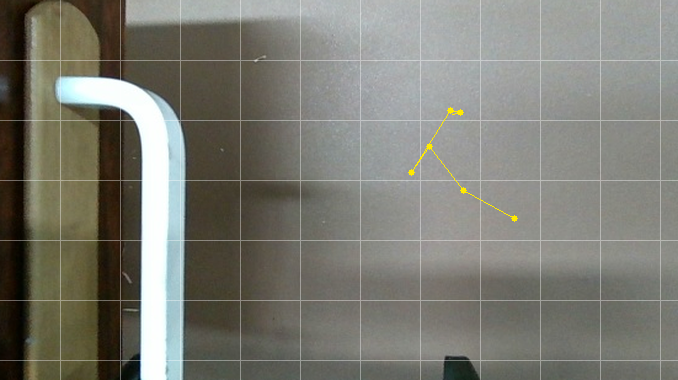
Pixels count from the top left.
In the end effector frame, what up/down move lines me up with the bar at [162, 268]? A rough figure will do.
Up by 4 centimeters
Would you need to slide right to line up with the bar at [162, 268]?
No
